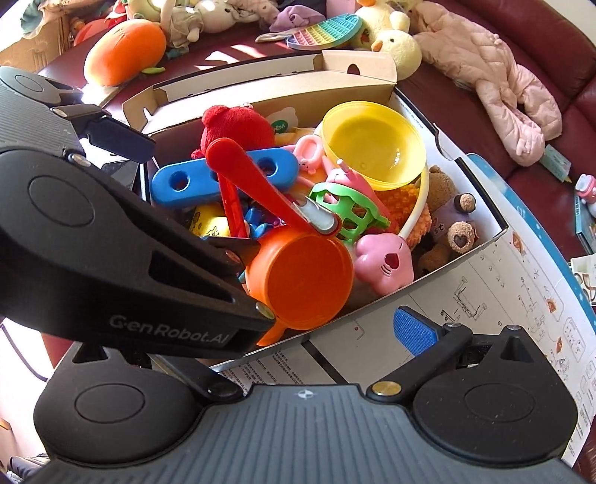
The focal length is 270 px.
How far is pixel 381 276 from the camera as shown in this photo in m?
0.208

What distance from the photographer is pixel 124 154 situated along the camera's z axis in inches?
5.52

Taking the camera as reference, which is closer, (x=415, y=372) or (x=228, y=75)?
(x=415, y=372)

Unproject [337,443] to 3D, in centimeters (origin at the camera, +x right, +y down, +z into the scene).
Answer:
(0.5, 3.5, 3.9)

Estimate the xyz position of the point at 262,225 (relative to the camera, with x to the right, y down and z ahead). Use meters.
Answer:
(-0.035, -0.012, 0.221)

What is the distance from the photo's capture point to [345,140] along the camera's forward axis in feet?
0.862

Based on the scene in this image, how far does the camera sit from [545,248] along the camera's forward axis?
0.386 meters

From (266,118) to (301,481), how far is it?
0.310 m

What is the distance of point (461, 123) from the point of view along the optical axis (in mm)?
511

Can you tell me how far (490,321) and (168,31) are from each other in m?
0.866

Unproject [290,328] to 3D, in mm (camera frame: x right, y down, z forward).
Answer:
(-11, 59, 181)

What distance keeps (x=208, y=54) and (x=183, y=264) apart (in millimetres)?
658

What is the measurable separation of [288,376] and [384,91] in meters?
0.357

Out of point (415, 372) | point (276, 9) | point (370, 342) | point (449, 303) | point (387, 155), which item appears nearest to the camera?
point (415, 372)

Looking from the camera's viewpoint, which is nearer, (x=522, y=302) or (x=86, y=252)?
(x=86, y=252)

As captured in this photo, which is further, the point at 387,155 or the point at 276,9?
the point at 276,9

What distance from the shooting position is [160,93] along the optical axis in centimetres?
37.7

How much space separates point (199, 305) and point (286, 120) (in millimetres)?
283

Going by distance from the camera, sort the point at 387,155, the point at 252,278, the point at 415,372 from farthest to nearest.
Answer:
the point at 387,155, the point at 252,278, the point at 415,372

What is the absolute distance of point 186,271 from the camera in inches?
2.62

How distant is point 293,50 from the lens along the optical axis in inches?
20.69

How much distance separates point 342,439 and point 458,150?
0.511 metres

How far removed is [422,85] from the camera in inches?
20.79
